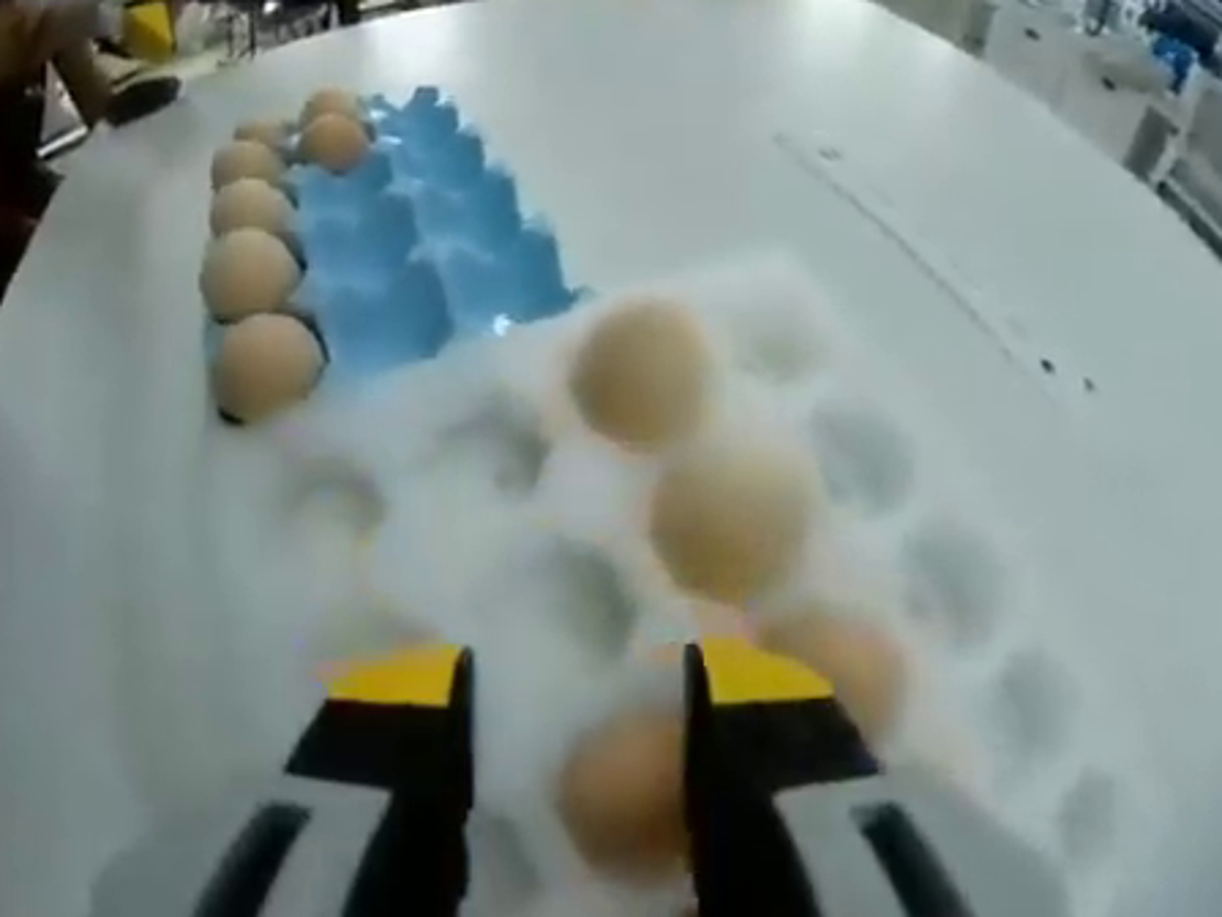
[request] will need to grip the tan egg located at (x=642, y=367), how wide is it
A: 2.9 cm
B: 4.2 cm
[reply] B
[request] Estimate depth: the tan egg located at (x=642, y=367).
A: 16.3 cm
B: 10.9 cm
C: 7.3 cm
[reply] A
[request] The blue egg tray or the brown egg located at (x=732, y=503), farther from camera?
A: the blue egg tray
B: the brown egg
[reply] A
